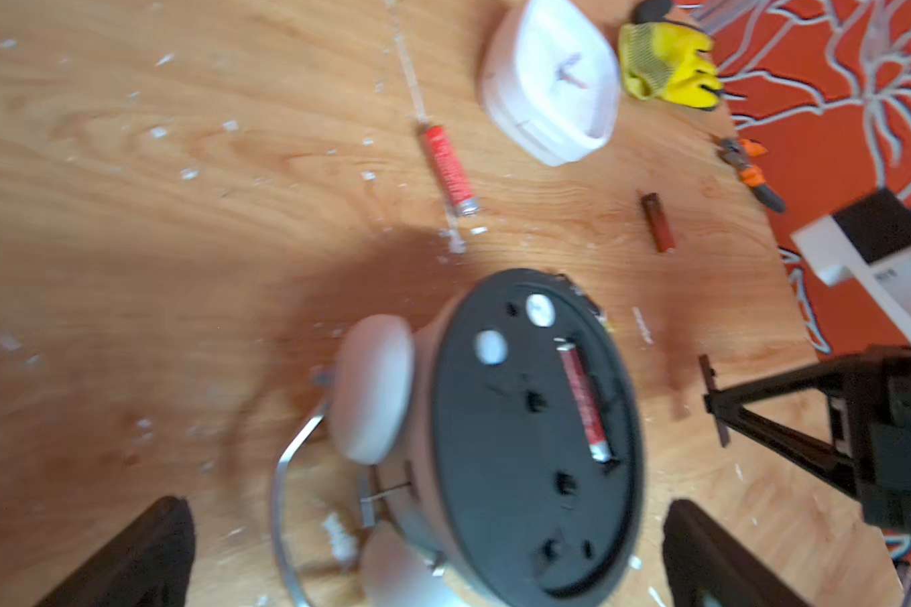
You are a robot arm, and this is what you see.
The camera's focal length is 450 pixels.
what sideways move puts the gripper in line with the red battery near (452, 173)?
Right 7 mm

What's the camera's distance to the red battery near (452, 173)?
244 mm

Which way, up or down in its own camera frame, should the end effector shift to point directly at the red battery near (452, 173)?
Up

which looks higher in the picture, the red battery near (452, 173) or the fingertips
The red battery near (452, 173)

